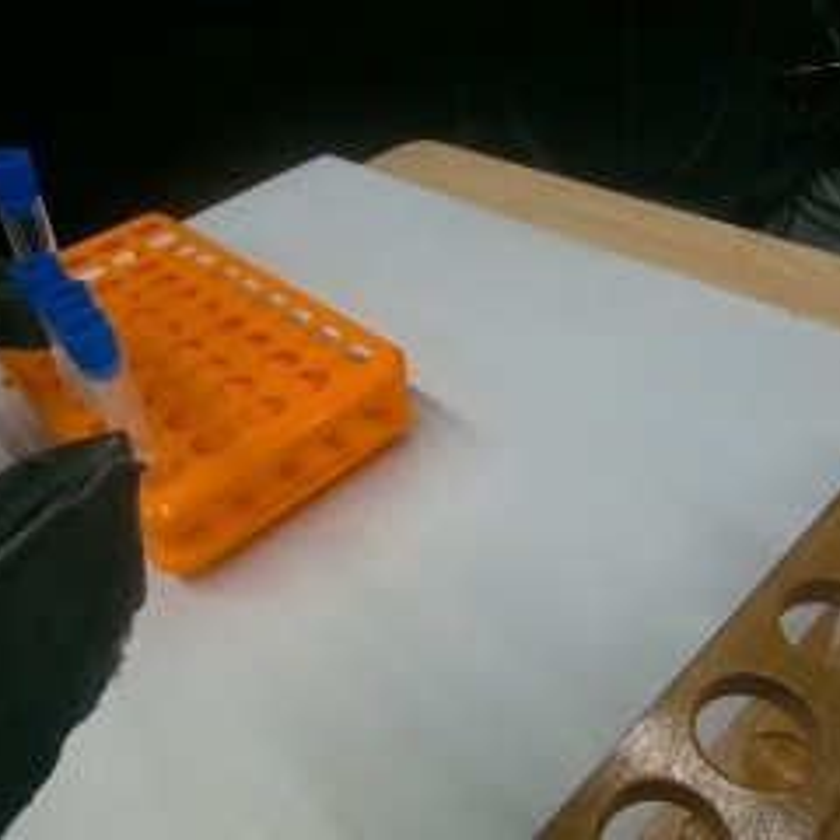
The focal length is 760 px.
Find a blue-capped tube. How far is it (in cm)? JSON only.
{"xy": [8, 173], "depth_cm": 25.3}
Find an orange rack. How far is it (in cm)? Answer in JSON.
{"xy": [271, 383], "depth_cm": 31.2}
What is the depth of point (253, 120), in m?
1.218
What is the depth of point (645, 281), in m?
0.415
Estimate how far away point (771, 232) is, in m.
1.633
